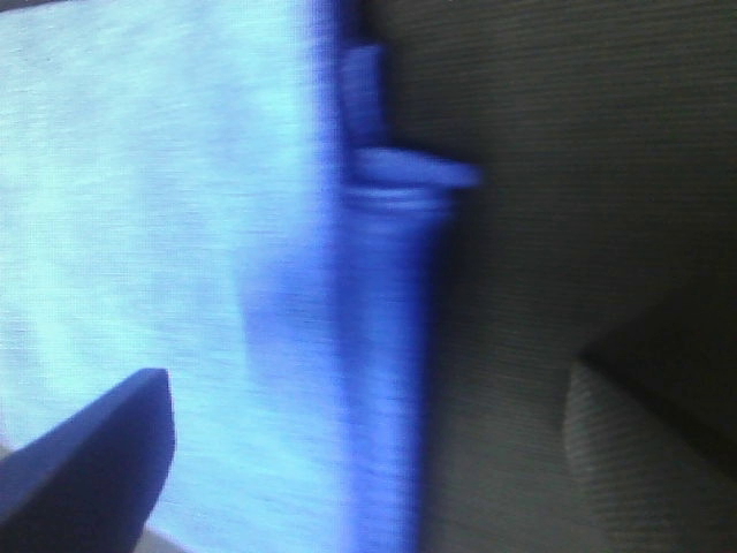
Of the two, the surface at (495, 369) and the surface at (686, 273), the one nearest the camera is the surface at (686, 273).
The Euclidean distance from the surface at (371, 120) to the surface at (396, 61) measures 1.3 cm.
The camera sees the surface at (396, 61) at a depth of 11.8 cm.
The camera sees the surface at (477, 478) at a depth of 13.8 cm.
Measured point to point, the surface at (274, 318) and the surface at (686, 273) are 8.9 cm apart.
The distance between the lens and the surface at (404, 476) is 13.9 cm.
The surface at (274, 318) sits 14.1 cm from the camera.
